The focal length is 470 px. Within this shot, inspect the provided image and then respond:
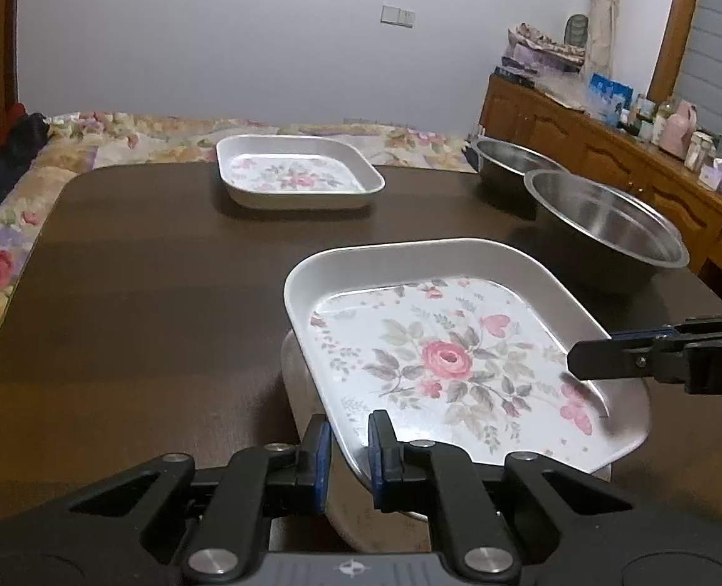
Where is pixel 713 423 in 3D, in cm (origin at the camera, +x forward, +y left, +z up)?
(26.4, -26.6, -9.4)

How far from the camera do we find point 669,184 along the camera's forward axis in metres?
1.340

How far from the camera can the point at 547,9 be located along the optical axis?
214.7 centimetres

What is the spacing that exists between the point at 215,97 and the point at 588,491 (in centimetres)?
232.2

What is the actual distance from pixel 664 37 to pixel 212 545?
247.0 cm

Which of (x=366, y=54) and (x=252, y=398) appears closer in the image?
(x=252, y=398)

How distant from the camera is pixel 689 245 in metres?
1.277

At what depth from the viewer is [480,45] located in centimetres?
222.1

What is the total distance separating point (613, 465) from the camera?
224 millimetres

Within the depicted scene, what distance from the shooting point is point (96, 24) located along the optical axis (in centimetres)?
162.7

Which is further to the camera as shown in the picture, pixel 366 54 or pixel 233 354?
pixel 366 54

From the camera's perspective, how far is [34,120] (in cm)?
96.9

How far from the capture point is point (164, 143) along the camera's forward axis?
1.222 metres

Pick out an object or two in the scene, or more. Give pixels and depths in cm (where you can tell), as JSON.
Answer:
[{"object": "smaller bowl", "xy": [512, 161]}, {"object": "dark brown wooden table", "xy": [149, 320], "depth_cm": 25.6}, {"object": "large bowl", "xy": [604, 227]}, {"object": "small floral plate", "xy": [297, 179], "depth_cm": 44.5}]

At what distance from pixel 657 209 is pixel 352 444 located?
1.681 metres

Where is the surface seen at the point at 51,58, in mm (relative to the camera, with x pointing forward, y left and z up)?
(1632, 1461, 1140)

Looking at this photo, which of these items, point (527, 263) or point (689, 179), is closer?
point (527, 263)

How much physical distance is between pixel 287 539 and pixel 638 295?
393 millimetres
